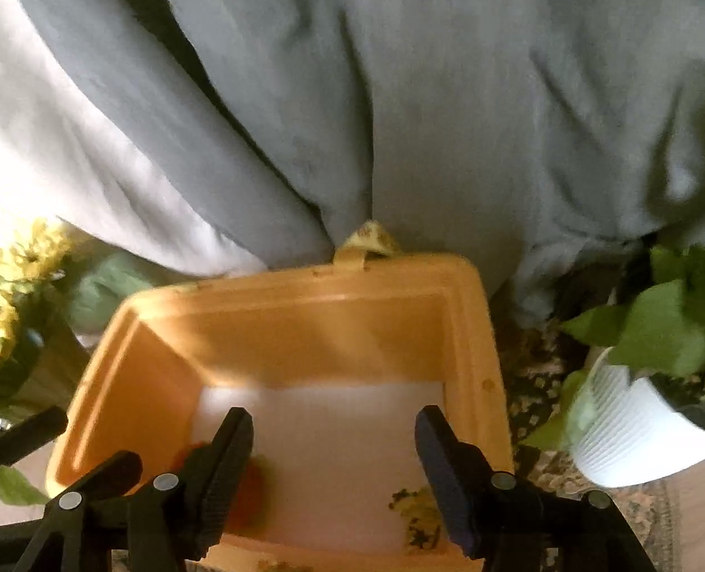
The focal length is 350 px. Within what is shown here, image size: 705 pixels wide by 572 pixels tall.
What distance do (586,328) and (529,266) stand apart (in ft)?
0.57

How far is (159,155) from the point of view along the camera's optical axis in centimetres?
20.5

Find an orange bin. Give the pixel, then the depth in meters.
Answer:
(470, 318), 0.188 meters

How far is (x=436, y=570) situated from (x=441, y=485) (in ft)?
0.18

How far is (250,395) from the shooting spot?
0.33 meters

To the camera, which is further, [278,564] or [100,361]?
[100,361]

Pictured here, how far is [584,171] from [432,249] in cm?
15.4

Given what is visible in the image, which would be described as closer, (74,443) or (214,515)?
(214,515)

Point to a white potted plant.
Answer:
(649,418)

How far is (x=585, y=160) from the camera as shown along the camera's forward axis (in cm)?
21.6

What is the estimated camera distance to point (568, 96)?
18.9 cm

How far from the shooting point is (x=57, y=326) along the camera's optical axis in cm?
24.4

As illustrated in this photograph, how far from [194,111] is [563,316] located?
1.140 ft

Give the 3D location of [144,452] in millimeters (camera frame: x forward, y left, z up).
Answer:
(236, 180, -141)

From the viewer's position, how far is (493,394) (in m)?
0.15

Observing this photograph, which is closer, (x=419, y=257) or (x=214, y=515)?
(x=214, y=515)

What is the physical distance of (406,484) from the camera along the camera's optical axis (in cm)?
24.0

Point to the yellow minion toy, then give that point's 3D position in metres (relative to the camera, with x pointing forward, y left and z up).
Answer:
(416, 515), at (0.195, -0.046, -0.153)

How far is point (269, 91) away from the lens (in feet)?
0.59

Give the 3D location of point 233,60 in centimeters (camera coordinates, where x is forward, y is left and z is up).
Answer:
(16.2, 6.5, 13.3)
